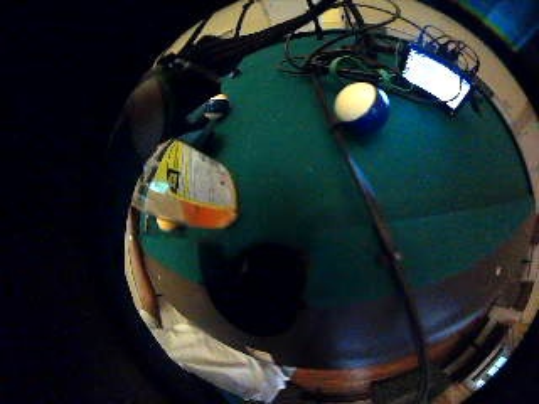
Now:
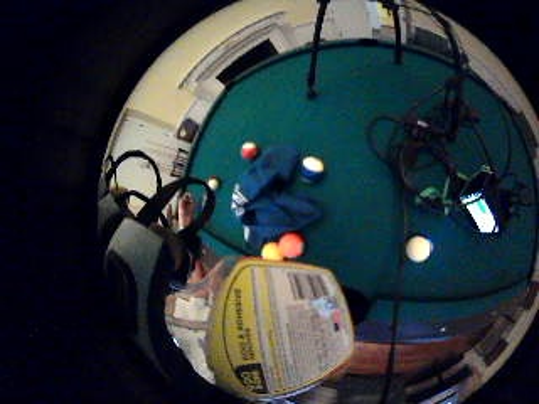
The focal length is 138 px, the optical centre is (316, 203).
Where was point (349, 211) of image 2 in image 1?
[253, 121]
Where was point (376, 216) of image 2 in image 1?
[287, 112]
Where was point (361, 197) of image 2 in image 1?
[267, 106]
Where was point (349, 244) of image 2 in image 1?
[253, 153]
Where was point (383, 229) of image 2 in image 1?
[298, 120]
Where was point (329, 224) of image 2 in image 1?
[230, 143]
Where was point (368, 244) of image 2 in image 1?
[279, 143]
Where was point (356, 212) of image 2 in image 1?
[261, 119]
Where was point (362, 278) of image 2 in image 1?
[281, 197]
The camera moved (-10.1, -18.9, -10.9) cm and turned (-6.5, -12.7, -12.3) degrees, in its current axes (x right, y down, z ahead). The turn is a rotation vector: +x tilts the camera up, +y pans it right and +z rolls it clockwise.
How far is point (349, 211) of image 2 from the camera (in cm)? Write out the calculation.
Match in image 1: (253, 121)
Lens distortion: too large to triangulate
Estimated depth ~ 29.5 cm
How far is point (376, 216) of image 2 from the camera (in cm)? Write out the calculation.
Match in image 1: (287, 112)
Lens distortion: too large to triangulate
Estimated depth ~ 27.3 cm
